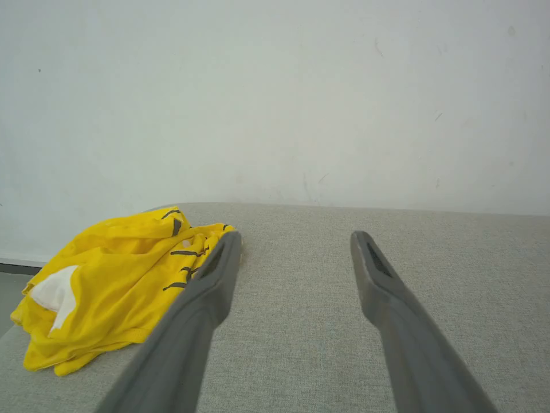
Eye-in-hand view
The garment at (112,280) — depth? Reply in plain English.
The garment at (112,280) has a depth from the camera of 0.259 m.
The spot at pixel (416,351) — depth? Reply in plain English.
The spot at pixel (416,351) has a depth from the camera of 0.059 m.
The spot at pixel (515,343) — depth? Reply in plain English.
The spot at pixel (515,343) has a depth from the camera of 0.214 m.
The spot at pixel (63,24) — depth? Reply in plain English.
The spot at pixel (63,24) has a depth from the camera of 0.524 m.
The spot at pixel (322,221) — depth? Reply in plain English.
The spot at pixel (322,221) has a depth from the camera of 0.419 m.
